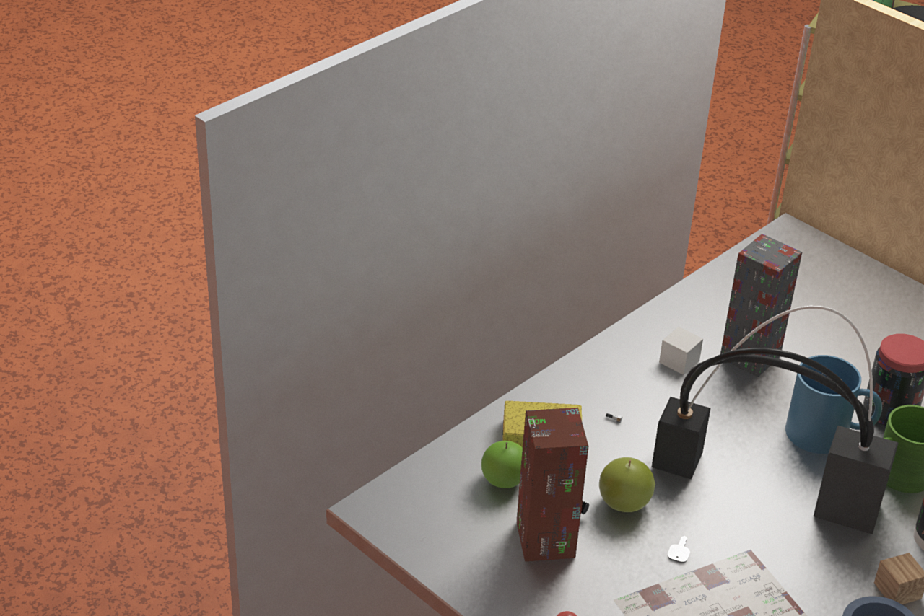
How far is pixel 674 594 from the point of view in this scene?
2.045 metres

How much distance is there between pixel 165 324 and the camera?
358.7cm

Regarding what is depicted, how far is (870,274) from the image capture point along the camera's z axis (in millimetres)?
2601

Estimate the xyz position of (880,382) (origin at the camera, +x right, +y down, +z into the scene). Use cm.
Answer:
(59.2, 10.6, 227.5)

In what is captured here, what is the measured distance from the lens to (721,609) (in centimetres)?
202.7

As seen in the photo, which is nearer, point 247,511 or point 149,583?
point 247,511

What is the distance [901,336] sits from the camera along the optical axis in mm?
2287

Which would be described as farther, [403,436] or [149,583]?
[149,583]

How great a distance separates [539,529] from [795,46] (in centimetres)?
299.5

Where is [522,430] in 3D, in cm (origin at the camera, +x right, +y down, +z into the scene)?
(8.4, 16.9, 222.0)

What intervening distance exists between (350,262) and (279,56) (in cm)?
240.9

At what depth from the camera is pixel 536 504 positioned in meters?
2.016

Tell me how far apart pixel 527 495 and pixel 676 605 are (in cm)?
23.5

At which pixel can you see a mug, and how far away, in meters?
(824, 406), 2.208 meters

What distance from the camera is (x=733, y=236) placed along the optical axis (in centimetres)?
393.9

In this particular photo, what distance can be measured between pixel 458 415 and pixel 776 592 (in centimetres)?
75.3

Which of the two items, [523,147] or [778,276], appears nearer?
[778,276]

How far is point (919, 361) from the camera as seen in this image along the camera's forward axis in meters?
2.244
